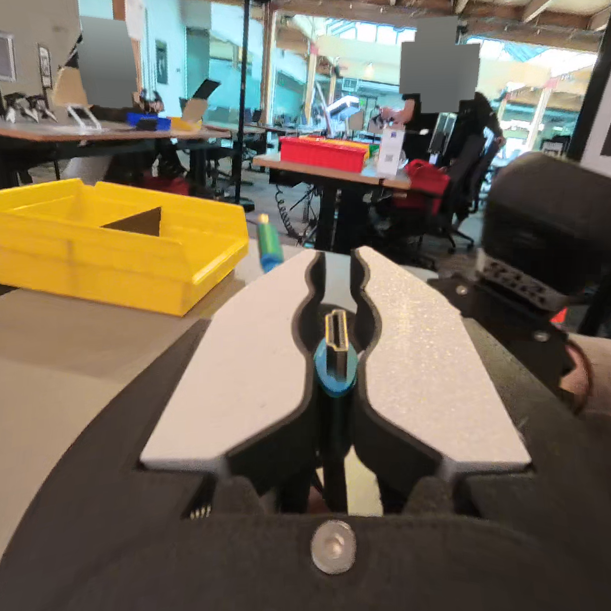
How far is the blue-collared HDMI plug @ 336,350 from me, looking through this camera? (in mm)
101
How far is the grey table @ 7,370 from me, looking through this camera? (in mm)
377
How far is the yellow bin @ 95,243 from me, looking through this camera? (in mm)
450
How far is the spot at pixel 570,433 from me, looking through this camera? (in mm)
65
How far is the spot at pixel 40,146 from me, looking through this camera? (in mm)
2152
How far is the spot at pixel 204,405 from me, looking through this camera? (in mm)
75
